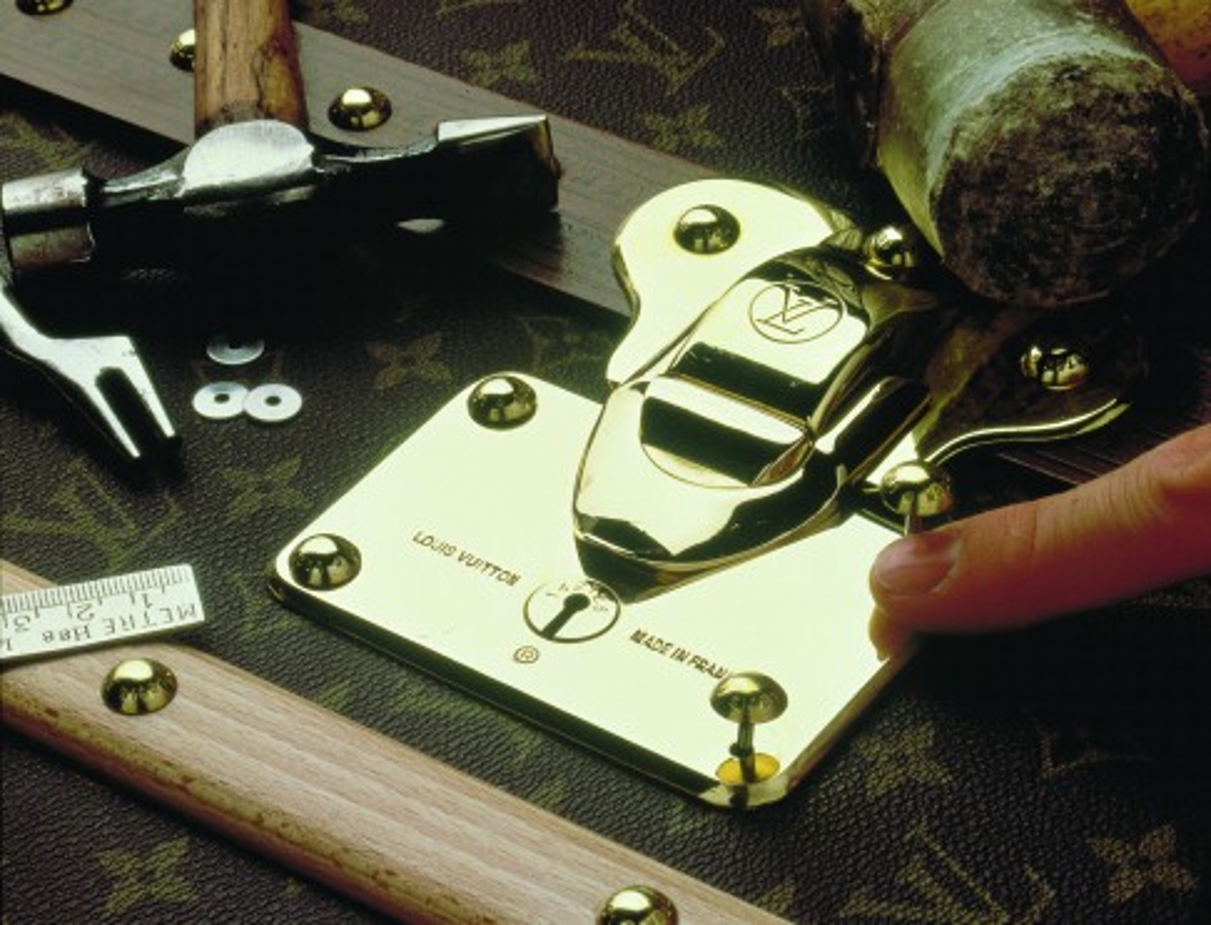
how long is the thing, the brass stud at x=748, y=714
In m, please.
Approximately 0.017m

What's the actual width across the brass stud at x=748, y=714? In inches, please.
Approximately 0.4in

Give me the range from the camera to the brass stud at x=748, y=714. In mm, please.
Approximately 459mm

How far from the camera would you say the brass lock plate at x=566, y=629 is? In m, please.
Approximately 0.481m

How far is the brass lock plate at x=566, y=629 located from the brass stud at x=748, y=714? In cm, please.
Approximately 3.7cm

